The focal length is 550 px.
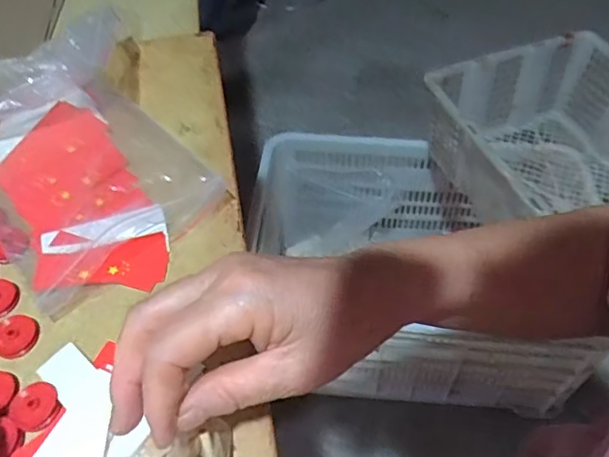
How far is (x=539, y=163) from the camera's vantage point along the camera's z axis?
1.058 m

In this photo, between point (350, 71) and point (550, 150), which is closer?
point (550, 150)

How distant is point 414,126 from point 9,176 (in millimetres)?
1393

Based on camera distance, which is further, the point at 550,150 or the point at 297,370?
the point at 550,150

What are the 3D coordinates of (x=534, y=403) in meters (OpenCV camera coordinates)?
(0.451, 0.342, 1.078)

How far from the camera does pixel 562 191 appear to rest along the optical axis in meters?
1.006

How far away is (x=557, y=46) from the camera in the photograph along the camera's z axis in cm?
96.7

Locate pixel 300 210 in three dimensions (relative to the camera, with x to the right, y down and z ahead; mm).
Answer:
(-9, -42, 1290)

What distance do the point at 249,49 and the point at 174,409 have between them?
69.51 inches

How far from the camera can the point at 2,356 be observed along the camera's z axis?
0.374 meters

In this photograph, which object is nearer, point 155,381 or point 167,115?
point 155,381

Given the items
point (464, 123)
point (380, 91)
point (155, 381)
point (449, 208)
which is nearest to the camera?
point (155, 381)

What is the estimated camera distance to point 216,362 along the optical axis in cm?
26.0

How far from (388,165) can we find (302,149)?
0.180m

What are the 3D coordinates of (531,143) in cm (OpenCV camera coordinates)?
(44.3, -16.5, 106.8)

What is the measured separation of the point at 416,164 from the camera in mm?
1138

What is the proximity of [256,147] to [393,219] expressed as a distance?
0.470 metres

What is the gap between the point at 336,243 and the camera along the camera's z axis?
1212mm

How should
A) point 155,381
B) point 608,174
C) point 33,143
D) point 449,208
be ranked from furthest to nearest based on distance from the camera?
point 449,208 > point 608,174 > point 33,143 > point 155,381

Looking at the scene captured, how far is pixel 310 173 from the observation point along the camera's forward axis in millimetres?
1178

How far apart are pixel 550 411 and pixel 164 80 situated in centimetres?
96.0

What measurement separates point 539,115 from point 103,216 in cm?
92.4

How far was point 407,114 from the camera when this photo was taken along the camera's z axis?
1653mm
